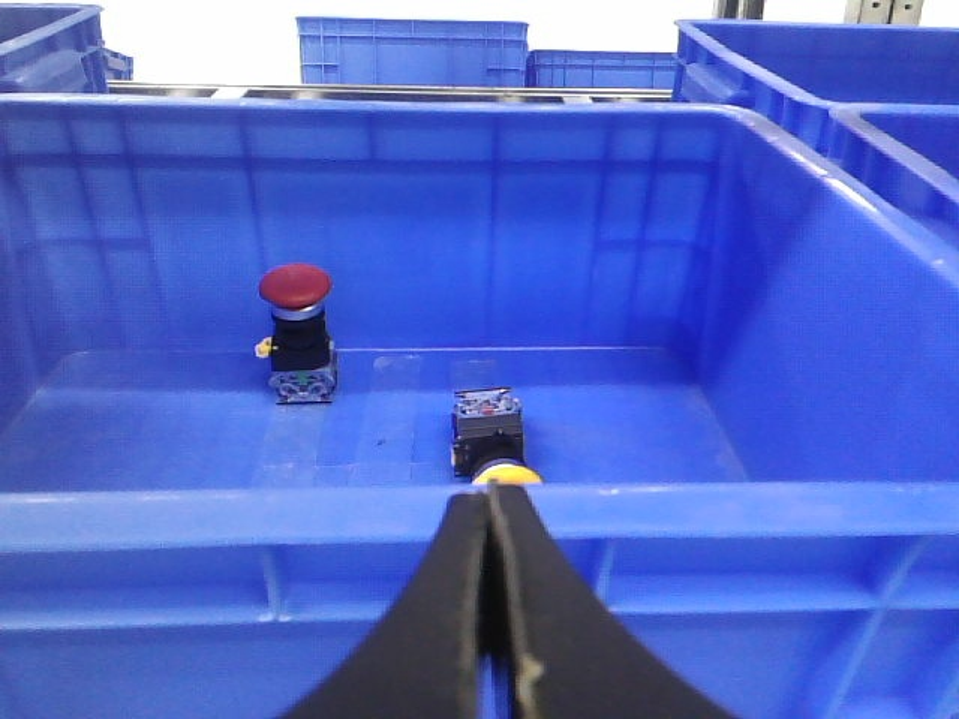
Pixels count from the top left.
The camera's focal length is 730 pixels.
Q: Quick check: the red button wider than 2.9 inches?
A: No
